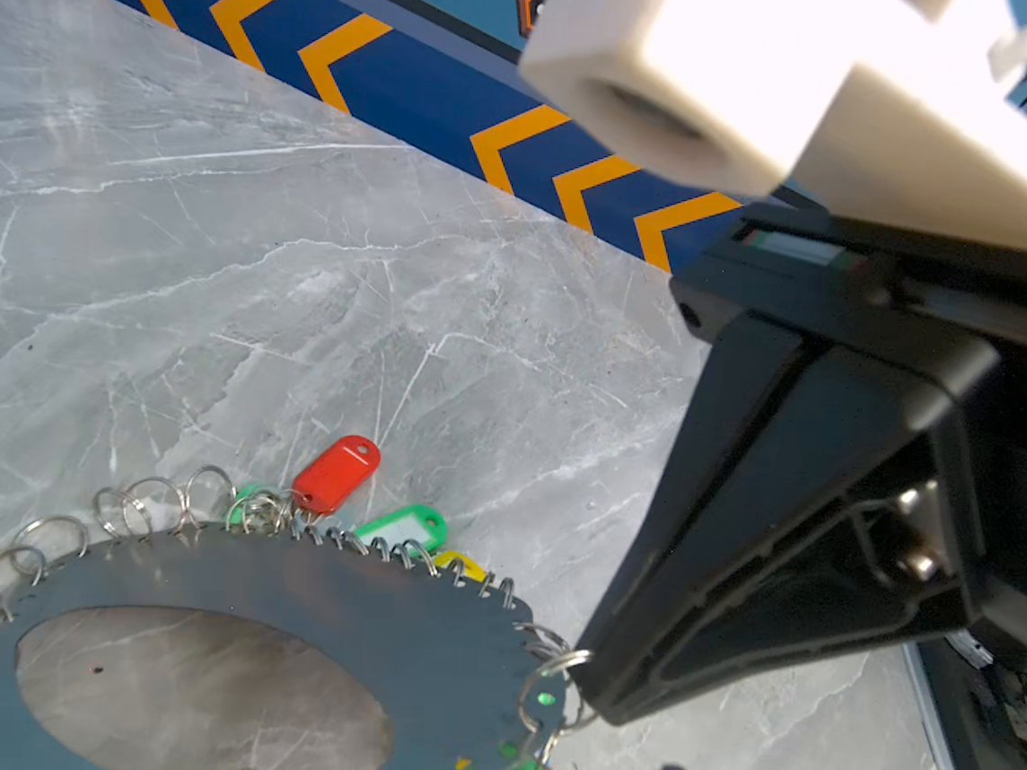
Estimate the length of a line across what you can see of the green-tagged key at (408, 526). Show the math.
Real size ≈ 3.2 cm
Edges: (374, 521), (446, 533)
Size in the image = √((446 - 374)² + (533 - 521)²) = 73 px
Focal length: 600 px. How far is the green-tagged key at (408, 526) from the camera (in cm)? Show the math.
Distance from the camera = focal length × real size / size in the image = 600 × 3.2 / 73 = 26.3 cm
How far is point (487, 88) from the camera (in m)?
0.513
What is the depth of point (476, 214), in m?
0.457
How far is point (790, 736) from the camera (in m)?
0.268
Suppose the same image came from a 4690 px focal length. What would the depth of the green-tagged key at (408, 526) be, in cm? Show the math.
Distance from the camera = focal length × real size / size in the image = 4690 × 3.2 / 73 = 205.6 cm
